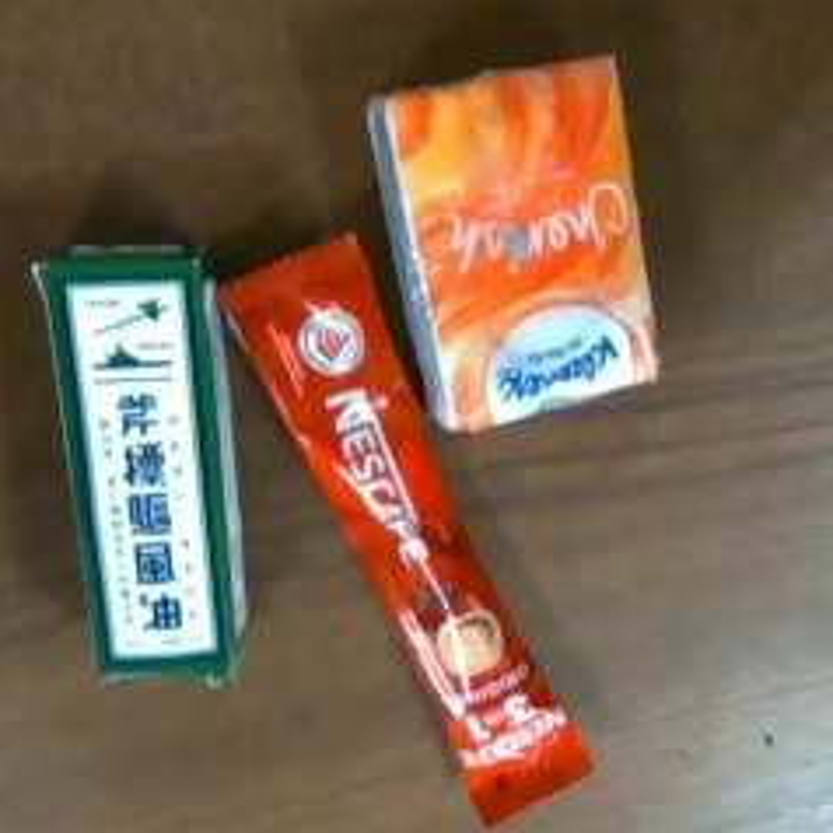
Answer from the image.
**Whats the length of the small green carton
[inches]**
3.7 inches

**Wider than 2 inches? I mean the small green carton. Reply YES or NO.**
NO

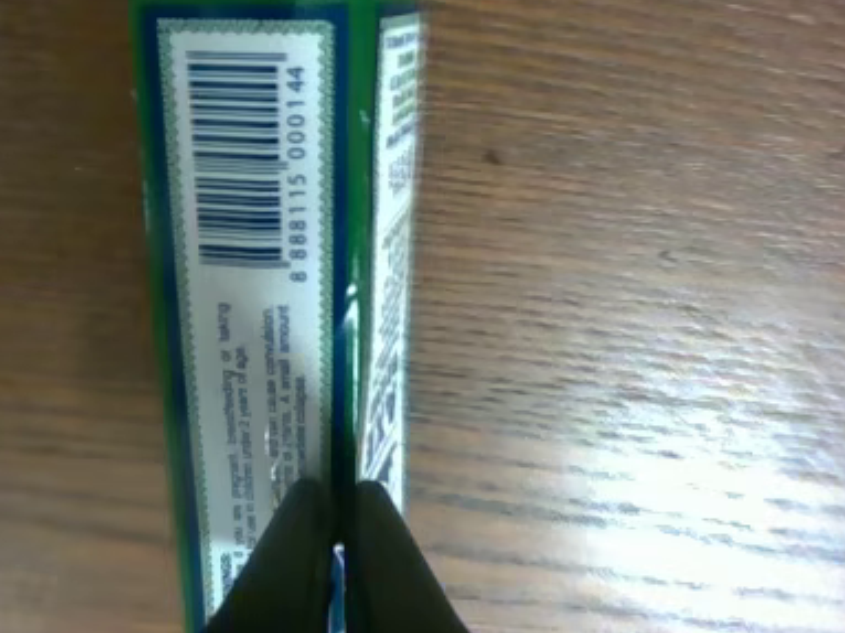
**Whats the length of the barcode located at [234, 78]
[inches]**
0.9 inches

